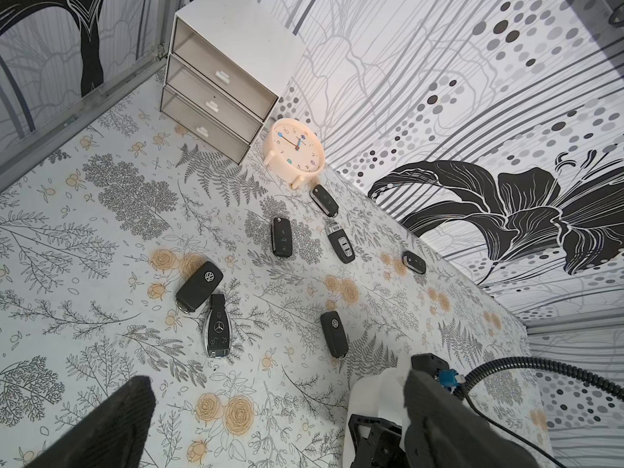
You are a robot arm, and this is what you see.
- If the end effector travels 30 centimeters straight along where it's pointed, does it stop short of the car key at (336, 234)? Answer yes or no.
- Yes.
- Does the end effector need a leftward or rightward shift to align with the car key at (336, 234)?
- It's right for the car key at (336, 234).
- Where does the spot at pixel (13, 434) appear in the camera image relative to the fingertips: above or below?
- In the camera image, the spot at pixel (13, 434) is below the fingertips.
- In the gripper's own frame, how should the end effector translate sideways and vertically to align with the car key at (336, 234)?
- Move the gripper 11.9 centimeters right and 13.8 centimeters down.
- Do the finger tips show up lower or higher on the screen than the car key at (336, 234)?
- The finger tips are lower in the picture.
